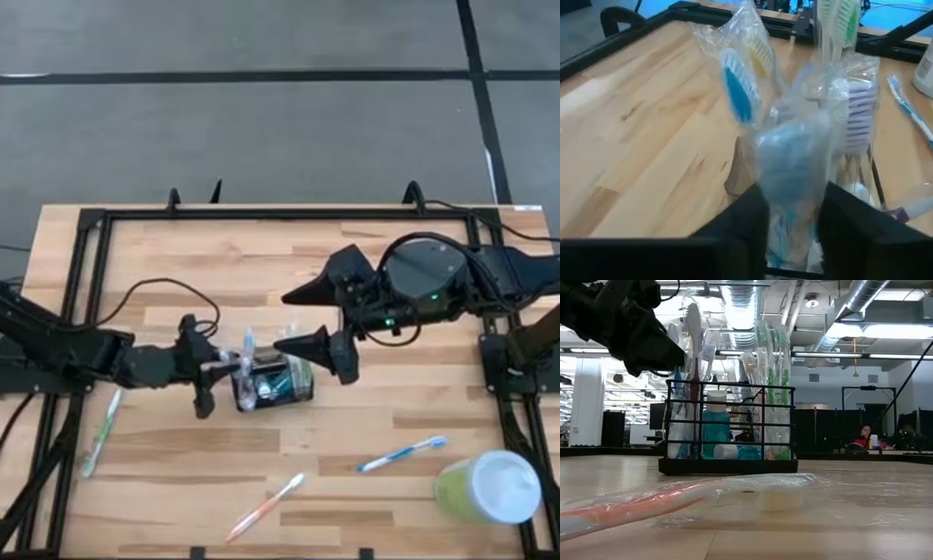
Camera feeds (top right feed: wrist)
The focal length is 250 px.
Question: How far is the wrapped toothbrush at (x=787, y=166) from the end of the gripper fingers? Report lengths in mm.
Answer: 30 mm.

